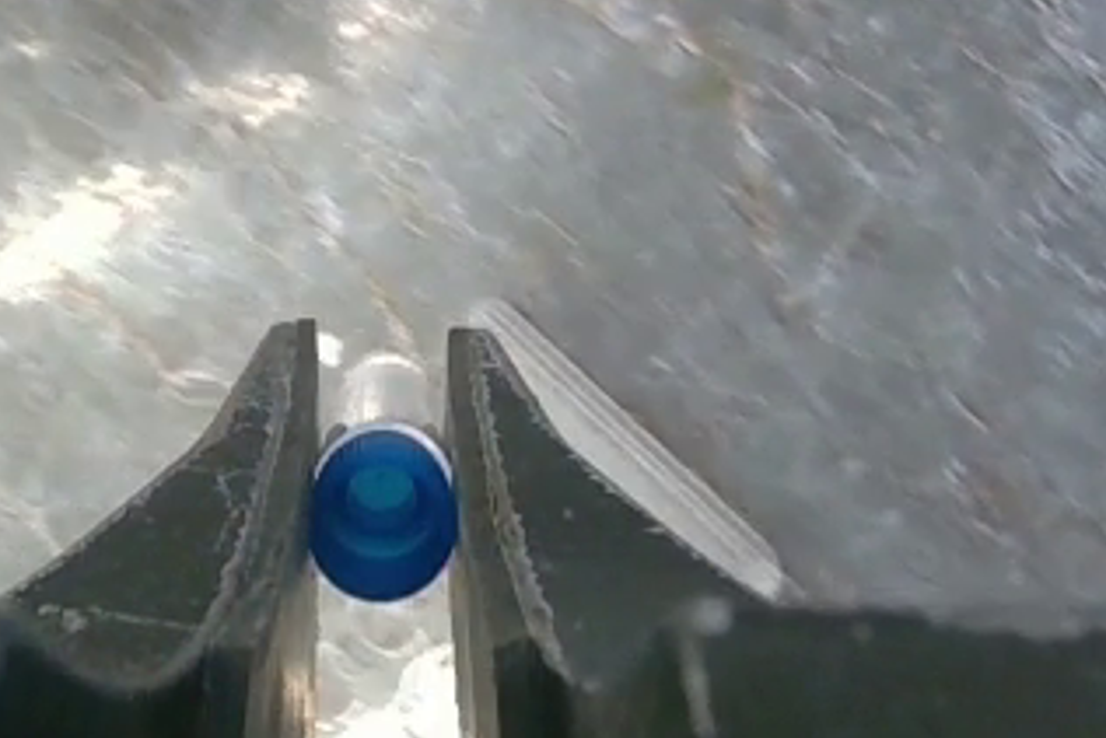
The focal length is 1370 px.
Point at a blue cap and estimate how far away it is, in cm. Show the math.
Position in the image: (386, 519)
Edge pixels: (385, 428), (385, 599)
Apparent span = 599 - 428 = 171 px
Physical span ≈ 1.5 cm
Depth = focal length · physical span / apparent span = 1370 · 1.5 / 171 = 12.0 cm
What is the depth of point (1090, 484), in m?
0.268
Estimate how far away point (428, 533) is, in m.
0.117
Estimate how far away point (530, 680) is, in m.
0.061
